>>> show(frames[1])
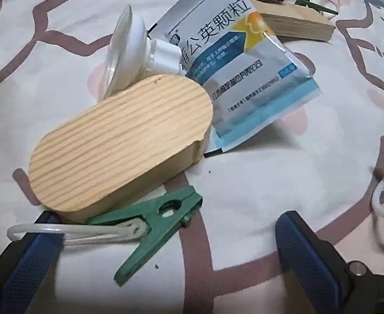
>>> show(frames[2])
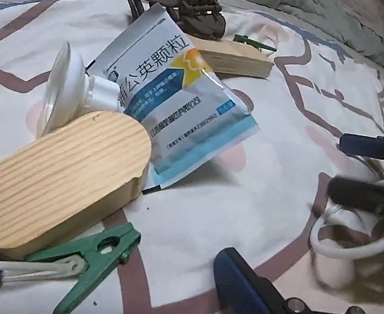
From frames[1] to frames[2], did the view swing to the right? yes
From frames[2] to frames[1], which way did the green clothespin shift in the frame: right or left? right
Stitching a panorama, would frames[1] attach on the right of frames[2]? no
